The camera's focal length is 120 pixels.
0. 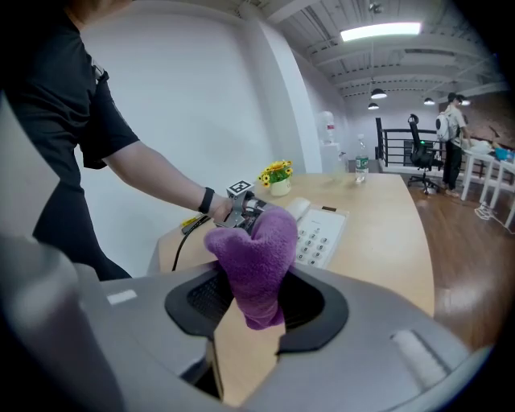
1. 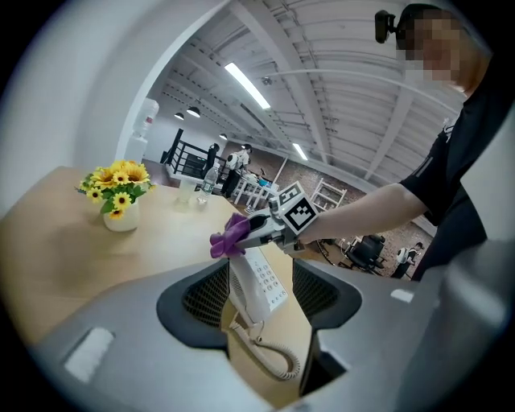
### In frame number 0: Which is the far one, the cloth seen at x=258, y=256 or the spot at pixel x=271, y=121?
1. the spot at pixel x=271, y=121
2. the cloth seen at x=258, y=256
1

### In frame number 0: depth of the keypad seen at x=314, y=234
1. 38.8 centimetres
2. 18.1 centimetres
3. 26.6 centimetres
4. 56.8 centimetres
3

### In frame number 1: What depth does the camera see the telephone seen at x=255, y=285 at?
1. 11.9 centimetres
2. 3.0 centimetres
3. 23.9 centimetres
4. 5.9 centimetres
3

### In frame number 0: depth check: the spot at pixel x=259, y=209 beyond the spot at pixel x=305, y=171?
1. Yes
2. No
2

